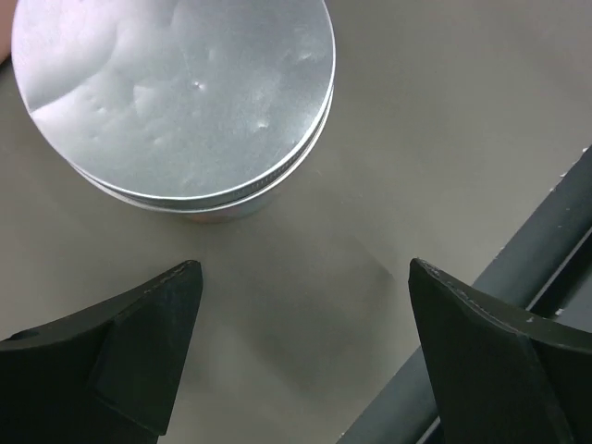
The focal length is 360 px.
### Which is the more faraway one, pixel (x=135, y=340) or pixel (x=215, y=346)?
pixel (x=215, y=346)

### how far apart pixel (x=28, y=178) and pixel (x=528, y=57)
approximately 24.2 centimetres

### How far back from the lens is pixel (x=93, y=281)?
approximately 14.7 centimetres

